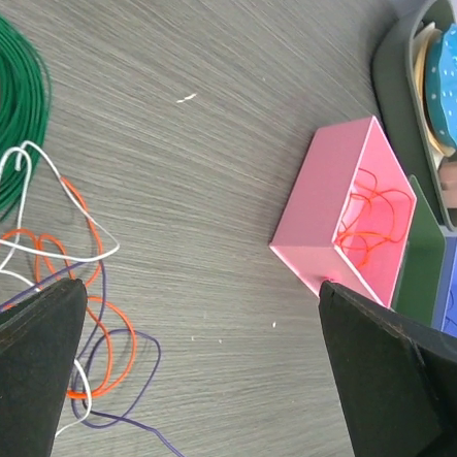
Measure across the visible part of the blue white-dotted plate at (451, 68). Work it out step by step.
Real span ≈ 18.2 cm
Edge pixels: (452, 25), (452, 147)
Span in pixels = 147 − 25 = 122 px
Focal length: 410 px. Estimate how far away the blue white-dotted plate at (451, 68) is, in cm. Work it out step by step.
Depth = focal length × real span / span in pixels = 410 × 18.2 / 122 = 61.2 cm
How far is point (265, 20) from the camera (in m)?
0.41
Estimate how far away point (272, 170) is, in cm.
42.0
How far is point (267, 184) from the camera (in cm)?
41.3
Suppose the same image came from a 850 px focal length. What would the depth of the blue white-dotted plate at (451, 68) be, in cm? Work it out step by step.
Depth = focal length × real span / span in pixels = 850 × 18.2 / 122 = 126.8 cm
